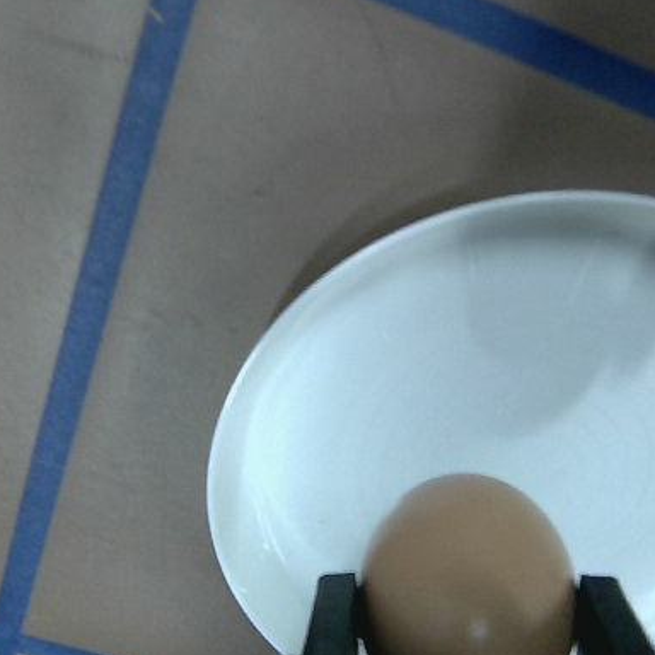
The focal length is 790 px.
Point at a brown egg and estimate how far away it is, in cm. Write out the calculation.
Pixel: (466, 570)
Opposite edges: (364, 604), (573, 604)
Size in the image = 573 − 364 = 209 px
True size ≈ 3.9 cm
Distance = focal length × true size / size in the image = 790 × 3.9 / 209 = 14.7 cm
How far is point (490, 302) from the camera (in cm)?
20.6
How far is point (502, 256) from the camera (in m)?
0.199
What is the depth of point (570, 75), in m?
0.186
